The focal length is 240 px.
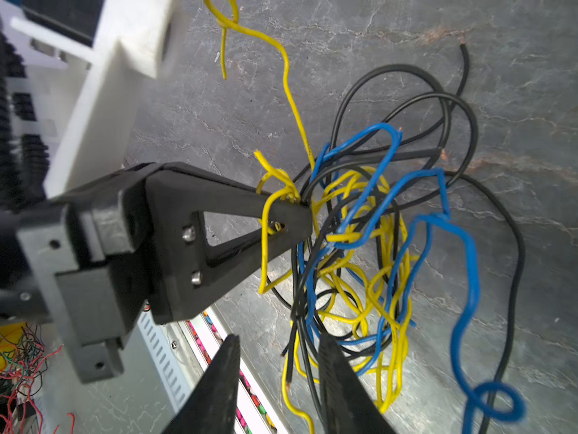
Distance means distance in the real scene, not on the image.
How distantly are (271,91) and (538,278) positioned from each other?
0.939ft

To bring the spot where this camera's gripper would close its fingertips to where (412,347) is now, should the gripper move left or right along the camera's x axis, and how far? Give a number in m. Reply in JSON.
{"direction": "right", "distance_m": 0.102}

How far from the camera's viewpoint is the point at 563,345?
0.535 feet

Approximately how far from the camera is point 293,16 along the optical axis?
0.931 feet

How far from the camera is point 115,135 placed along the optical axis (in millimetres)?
107

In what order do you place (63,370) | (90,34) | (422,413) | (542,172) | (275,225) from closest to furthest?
(90,34), (275,225), (542,172), (422,413), (63,370)

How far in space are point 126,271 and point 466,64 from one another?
0.266 metres

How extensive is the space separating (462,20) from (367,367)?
261mm

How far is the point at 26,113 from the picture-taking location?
0.090 meters

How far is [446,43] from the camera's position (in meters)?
0.207

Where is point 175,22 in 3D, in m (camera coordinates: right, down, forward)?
(-0.048, -0.077, 0.098)

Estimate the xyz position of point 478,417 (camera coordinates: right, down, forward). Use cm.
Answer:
(13.0, 13.0, 17.9)

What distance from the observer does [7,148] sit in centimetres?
7.4

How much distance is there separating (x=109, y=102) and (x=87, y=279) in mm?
64

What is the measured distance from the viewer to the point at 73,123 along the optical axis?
83 mm

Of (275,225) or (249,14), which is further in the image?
(249,14)

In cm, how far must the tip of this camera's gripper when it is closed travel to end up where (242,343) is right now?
20.4

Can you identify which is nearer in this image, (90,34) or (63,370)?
(90,34)

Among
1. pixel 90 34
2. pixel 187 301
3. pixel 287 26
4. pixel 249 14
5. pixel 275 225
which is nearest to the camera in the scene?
pixel 90 34

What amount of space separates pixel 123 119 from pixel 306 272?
4.41 inches

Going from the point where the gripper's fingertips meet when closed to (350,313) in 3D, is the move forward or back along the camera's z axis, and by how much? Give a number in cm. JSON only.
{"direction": "forward", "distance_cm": 12.9}

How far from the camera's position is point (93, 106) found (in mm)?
84

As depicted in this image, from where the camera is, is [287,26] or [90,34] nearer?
[90,34]

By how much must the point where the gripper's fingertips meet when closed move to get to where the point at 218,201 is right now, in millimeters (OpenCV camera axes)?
(-28, -54, 16)

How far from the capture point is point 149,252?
0.105 meters

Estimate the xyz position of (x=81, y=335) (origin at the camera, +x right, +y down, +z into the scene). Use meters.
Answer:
(-0.072, 0.038, 0.082)

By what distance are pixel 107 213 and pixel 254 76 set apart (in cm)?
28.4
